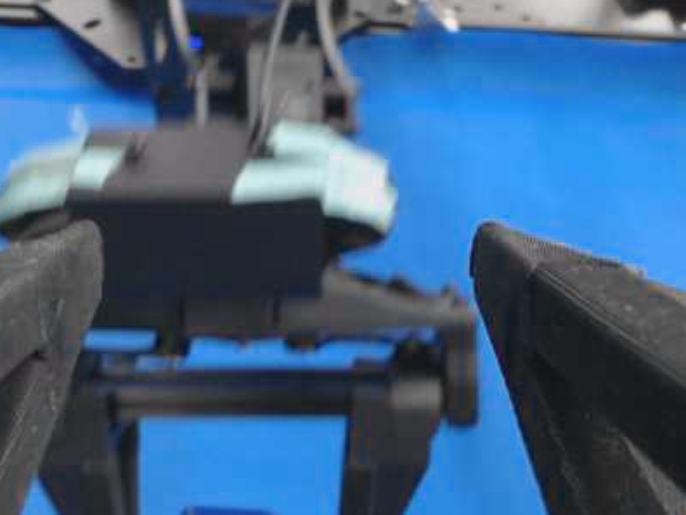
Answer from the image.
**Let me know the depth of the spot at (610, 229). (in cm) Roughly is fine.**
approx. 60cm

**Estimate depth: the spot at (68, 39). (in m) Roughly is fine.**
approx. 0.63m

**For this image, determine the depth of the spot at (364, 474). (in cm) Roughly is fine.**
approx. 30cm

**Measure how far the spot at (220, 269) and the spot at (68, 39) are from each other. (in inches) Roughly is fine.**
approx. 16in

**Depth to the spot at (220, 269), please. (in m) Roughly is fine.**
approx. 0.27m

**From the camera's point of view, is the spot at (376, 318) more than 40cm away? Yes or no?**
no

